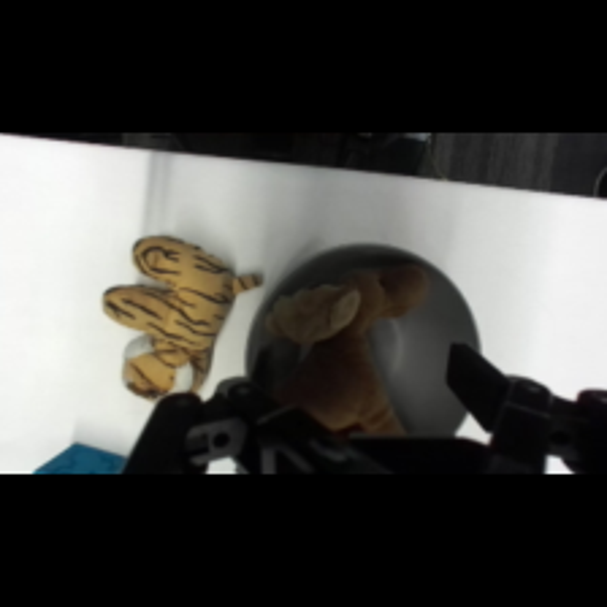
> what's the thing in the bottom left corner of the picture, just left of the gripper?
it's a flat-looking blue object, only partly in view.
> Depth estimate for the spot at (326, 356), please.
Its depth is about 0.230 m.
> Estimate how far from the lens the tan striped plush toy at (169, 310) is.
The camera is 0.241 m from the tan striped plush toy at (169, 310).
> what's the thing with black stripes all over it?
it's a plush toy that looks like a tiger.
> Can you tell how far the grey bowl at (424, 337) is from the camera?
Maybe 0.294 m.
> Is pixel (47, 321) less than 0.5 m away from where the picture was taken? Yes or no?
yes
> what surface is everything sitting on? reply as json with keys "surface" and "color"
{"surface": "table", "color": "white"}
